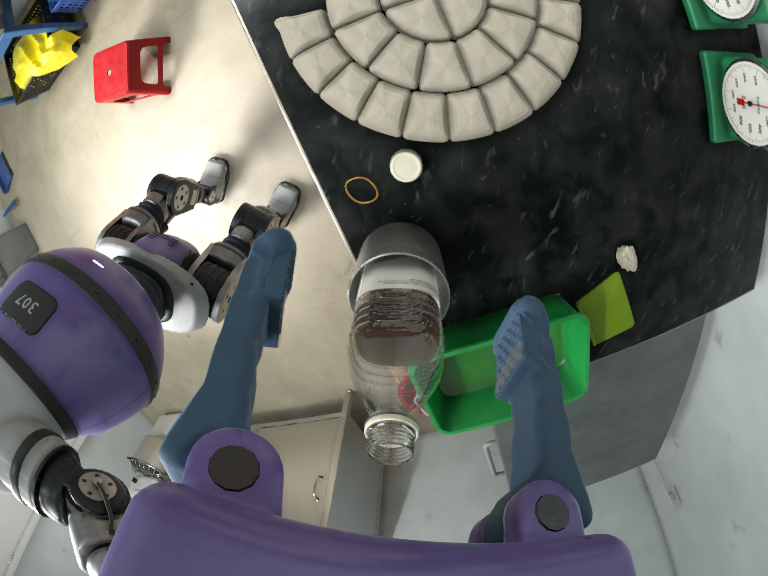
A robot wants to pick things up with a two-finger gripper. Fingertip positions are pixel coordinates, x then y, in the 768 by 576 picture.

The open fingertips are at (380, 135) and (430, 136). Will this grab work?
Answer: No

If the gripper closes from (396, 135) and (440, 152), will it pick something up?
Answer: No

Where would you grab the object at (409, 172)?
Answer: [[381, 164], [430, 165]]

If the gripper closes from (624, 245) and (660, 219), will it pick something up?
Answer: No

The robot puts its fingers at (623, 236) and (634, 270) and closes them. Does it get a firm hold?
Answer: Yes

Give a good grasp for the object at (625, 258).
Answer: [[611, 264], [637, 249]]

